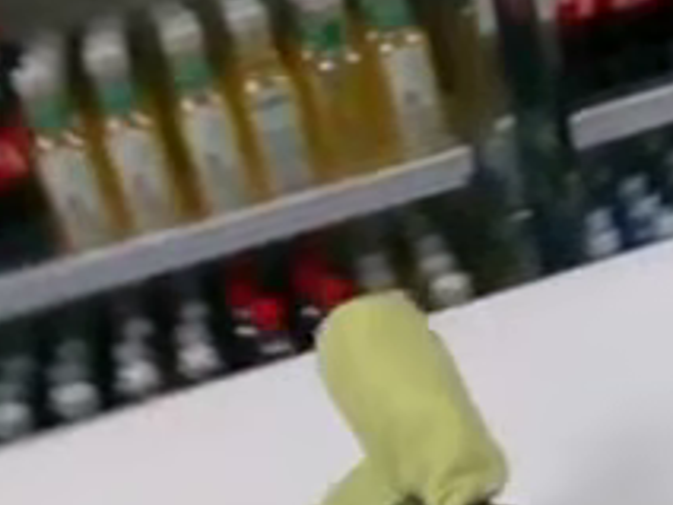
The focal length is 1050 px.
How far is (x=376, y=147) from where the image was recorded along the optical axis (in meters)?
1.112

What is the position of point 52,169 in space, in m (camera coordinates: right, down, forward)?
(-0.282, -0.082, 1.054)

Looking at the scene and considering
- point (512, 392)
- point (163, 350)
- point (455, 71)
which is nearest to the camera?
point (512, 392)

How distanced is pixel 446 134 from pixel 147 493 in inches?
26.90

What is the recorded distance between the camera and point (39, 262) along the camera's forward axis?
42.46 inches

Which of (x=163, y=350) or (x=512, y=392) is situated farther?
(x=163, y=350)

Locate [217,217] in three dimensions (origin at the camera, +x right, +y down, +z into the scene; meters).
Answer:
(-0.122, -0.036, 1.092)

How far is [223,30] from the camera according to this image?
109.2 centimetres

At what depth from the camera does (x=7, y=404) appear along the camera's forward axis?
3.788 feet

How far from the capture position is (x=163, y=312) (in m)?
1.286

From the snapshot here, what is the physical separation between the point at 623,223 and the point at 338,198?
384 mm

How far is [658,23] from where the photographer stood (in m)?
1.132

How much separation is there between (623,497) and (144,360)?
84.0 centimetres

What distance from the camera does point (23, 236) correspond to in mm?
1081

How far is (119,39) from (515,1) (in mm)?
403

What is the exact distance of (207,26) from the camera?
43.46 inches

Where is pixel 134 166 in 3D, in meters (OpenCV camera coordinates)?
(-0.203, -0.086, 1.069)

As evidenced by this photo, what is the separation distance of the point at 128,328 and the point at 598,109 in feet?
1.960

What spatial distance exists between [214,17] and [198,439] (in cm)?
66.4

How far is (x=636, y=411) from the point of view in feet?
1.549

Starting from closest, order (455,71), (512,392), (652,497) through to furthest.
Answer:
(652,497)
(512,392)
(455,71)

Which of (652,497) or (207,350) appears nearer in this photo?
(652,497)
